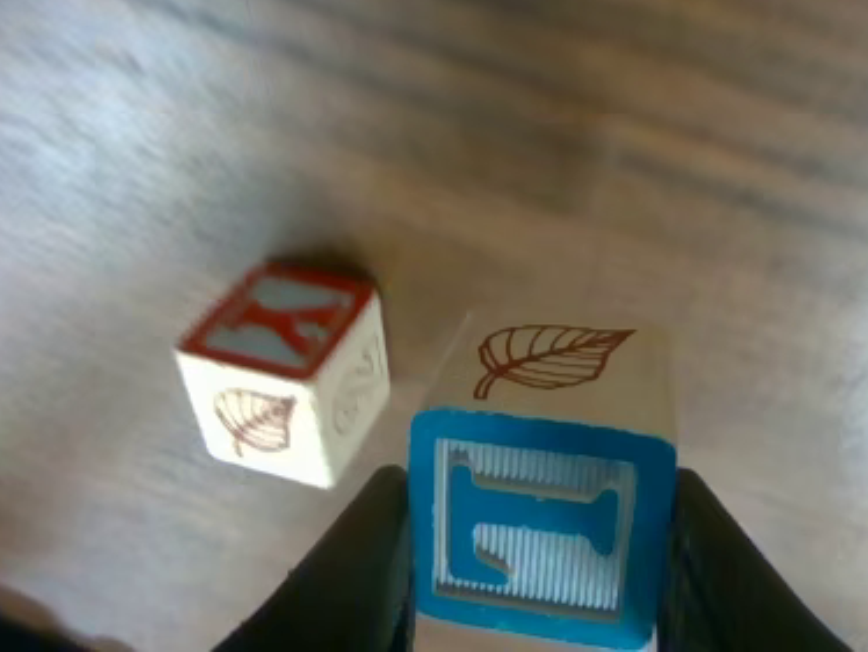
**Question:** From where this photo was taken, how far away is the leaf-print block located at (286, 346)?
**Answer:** 141 mm

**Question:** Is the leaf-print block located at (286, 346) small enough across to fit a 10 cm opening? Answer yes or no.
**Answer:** Yes

